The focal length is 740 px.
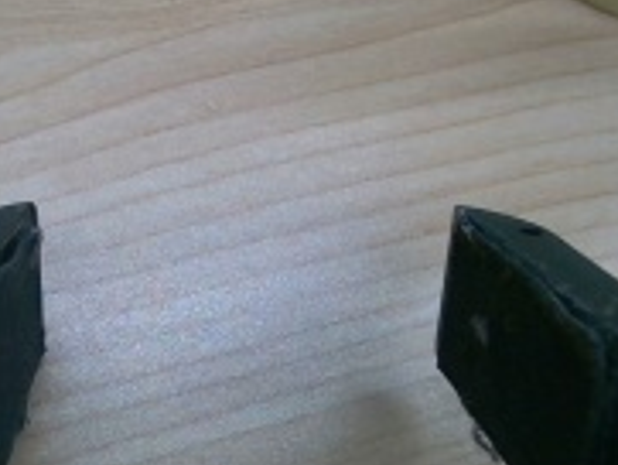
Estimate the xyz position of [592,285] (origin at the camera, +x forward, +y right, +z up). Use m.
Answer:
(0.081, 0.028, -0.005)

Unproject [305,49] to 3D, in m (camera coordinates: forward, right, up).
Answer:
(0.151, -0.001, 0.037)

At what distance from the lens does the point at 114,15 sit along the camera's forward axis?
0.467 feet

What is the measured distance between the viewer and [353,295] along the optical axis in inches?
4.89

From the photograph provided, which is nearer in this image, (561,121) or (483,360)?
(483,360)

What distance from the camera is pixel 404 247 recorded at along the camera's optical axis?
132mm

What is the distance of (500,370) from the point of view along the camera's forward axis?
89mm

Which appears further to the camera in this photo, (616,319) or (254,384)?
(254,384)

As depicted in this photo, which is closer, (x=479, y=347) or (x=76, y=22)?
(x=479, y=347)

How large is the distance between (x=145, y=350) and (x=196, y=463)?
0.059 feet

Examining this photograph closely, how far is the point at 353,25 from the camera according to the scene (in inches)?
6.22

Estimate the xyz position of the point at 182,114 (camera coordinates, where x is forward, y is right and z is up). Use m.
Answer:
(0.134, -0.023, 0.022)

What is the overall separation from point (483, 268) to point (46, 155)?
73mm

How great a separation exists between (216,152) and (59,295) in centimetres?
3.9

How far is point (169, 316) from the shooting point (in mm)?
113

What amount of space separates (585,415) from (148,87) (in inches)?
3.66

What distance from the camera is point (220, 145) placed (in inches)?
5.22

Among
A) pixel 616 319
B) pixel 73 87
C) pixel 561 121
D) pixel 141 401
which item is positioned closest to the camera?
pixel 616 319

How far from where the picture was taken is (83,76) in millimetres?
132

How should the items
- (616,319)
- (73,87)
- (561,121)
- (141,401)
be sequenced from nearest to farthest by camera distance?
(616,319) < (141,401) < (73,87) < (561,121)

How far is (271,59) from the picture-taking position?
14.7cm

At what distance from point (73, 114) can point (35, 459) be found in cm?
6.1

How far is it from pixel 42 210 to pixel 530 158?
0.302ft
